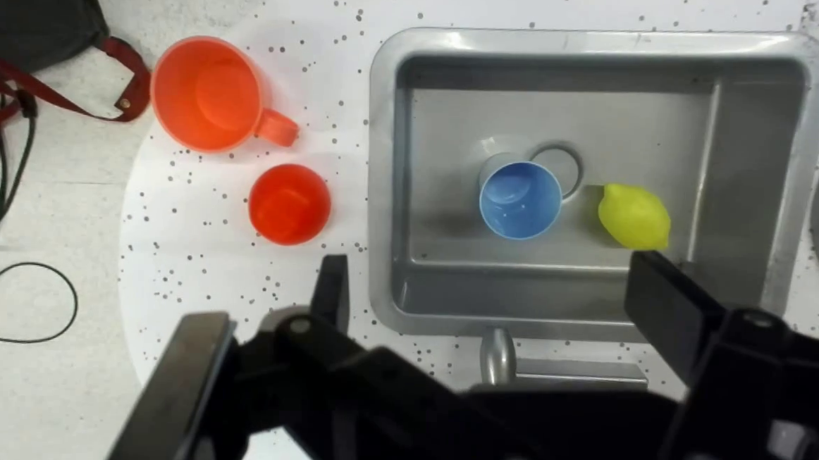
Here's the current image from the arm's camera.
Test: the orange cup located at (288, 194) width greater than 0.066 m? No
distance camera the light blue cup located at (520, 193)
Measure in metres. Approx. 0.32 m
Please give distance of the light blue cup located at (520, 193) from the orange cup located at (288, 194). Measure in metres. Approx. 0.14 m
